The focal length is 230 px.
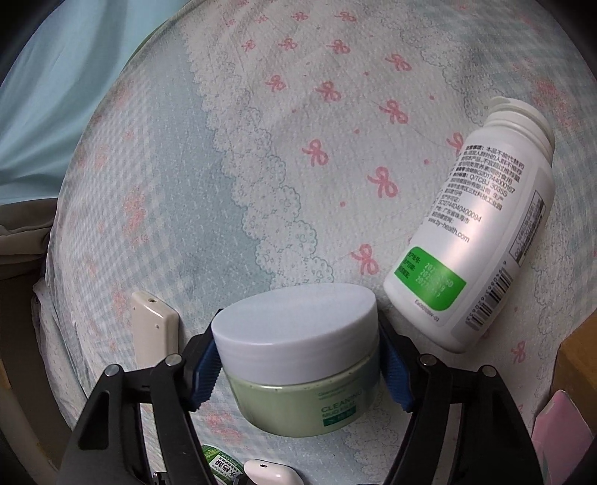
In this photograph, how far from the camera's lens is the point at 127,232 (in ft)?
0.590

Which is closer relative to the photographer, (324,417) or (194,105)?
(324,417)

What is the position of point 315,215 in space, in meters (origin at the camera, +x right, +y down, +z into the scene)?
(0.008, -0.020, 0.116)

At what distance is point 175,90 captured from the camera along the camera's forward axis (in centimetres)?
14.8

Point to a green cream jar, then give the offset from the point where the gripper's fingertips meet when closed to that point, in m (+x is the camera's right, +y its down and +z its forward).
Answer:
(302, 358), offset (0.000, -0.006, -0.066)

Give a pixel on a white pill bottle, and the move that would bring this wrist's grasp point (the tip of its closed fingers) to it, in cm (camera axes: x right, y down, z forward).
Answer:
(474, 246), offset (5.3, -3.9, -7.3)

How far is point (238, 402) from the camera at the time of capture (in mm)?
78

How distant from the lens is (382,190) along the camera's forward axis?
4.05 inches

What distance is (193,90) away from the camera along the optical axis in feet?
0.460

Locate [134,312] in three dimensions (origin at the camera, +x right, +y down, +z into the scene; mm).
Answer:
(-151, 53, 164)

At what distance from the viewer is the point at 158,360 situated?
159mm

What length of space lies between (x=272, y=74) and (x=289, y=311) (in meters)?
0.145

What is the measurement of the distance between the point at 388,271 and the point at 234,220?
0.092 m

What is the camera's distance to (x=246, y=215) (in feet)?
0.428

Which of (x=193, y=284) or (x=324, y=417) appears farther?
(x=193, y=284)

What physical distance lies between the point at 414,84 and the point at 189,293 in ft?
0.658

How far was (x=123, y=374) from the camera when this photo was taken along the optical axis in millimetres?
64

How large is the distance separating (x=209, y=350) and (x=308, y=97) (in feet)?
0.459

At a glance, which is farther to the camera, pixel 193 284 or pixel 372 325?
pixel 193 284
